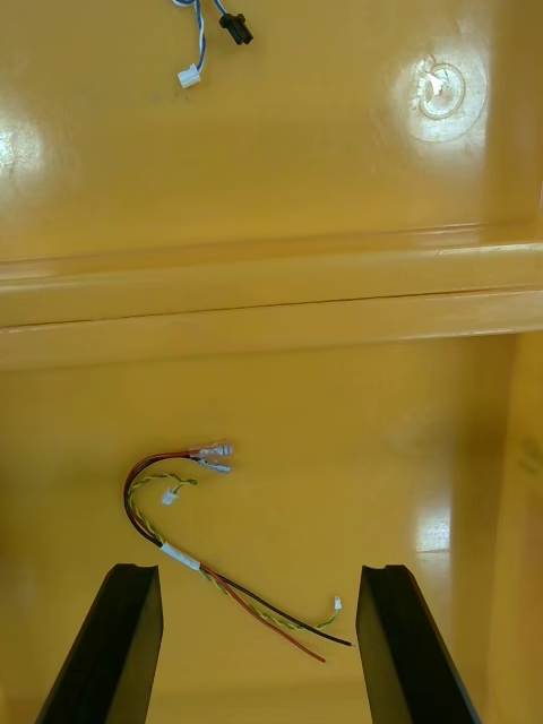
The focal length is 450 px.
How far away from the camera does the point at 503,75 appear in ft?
0.61

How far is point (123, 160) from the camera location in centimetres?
19.2

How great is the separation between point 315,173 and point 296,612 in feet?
0.78

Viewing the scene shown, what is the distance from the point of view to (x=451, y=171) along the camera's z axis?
196mm

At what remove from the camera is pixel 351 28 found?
17.9 centimetres

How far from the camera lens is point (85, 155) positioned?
0.19 metres

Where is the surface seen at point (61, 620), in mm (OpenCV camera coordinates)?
(-117, 152, 258)

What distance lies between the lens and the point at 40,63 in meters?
0.18

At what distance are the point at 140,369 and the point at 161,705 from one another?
22.0cm

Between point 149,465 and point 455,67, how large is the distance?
230 millimetres

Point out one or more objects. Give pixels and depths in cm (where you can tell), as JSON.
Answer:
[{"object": "bin walls", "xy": [272, 306], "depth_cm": 14.7}, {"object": "cable", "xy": [180, 556]}]

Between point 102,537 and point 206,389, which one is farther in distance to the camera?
point 102,537

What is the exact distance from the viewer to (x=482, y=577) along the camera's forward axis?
0.26 m

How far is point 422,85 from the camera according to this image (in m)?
0.19

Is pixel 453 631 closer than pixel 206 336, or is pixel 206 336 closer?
pixel 206 336

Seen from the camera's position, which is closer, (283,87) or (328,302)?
(328,302)

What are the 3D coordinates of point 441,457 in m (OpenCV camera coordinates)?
(0.094, 0.050, 0.234)

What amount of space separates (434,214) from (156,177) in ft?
0.41
